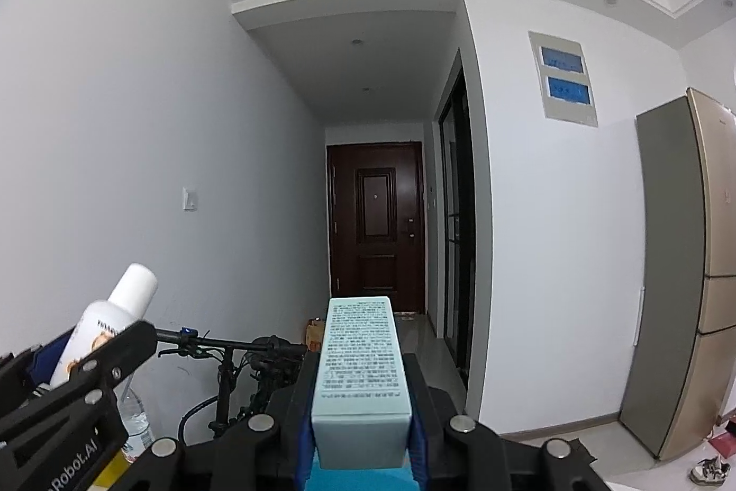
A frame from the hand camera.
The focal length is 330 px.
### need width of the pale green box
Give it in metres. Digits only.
0.027

